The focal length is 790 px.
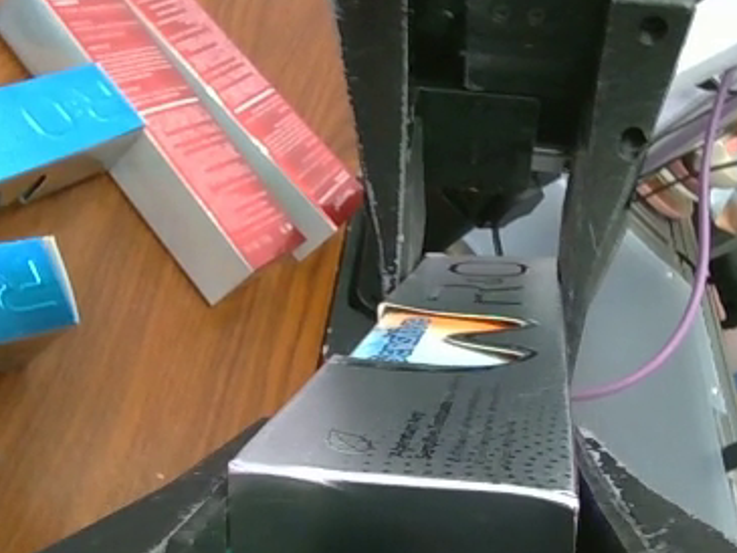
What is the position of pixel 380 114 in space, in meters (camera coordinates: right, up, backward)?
(0.004, 0.047, -0.230)

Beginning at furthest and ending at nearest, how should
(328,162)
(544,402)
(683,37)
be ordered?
(328,162) > (683,37) > (544,402)

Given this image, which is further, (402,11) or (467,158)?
(467,158)

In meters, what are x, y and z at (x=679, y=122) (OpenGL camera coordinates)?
(0.318, 0.158, -0.778)

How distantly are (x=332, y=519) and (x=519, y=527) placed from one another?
0.023 meters

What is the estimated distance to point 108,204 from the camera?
44.2cm

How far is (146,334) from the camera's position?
415 mm

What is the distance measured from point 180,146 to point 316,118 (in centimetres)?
19.9

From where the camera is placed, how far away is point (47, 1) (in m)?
0.429

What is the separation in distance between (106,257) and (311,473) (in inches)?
13.76

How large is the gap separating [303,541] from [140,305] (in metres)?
0.339

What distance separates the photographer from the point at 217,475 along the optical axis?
109 millimetres

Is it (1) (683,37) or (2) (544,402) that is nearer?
(2) (544,402)

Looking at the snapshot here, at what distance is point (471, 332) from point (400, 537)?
0.075m

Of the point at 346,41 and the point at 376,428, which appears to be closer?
the point at 376,428

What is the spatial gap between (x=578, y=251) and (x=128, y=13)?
33.9 centimetres

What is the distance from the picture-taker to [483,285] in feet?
0.689

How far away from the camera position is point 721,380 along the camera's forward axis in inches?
36.62

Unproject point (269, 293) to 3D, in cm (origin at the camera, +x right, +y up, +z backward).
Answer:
(-5.9, -1.1, -48.8)

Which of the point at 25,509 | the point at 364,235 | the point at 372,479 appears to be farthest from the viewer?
the point at 364,235

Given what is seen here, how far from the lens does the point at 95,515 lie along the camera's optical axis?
349 millimetres

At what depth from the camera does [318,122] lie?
0.621 m

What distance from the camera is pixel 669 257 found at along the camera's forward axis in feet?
3.371
